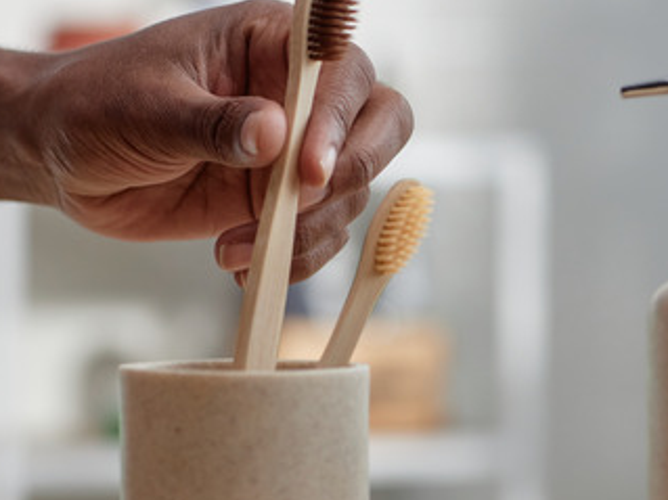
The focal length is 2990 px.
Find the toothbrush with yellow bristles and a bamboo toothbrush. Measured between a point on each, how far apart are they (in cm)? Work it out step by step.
Toothbrush with yellow bristles: at (380, 262), depth ≈ 88.4 cm
Bamboo toothbrush: at (281, 197), depth ≈ 85.5 cm
Offset across the image ≈ 3.2 cm
Depth offset = 88.4 - 85.5 = 2.9 cm
Total distance = sqrt(offset across the image^2 + depth offset^2) = sqrt(3.2^2 + 2.9^2) = 4.3 cm
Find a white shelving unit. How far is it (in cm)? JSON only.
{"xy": [388, 455], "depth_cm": 284.2}
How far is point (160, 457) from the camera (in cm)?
85.1
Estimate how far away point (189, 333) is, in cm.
305.1
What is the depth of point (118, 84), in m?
0.983
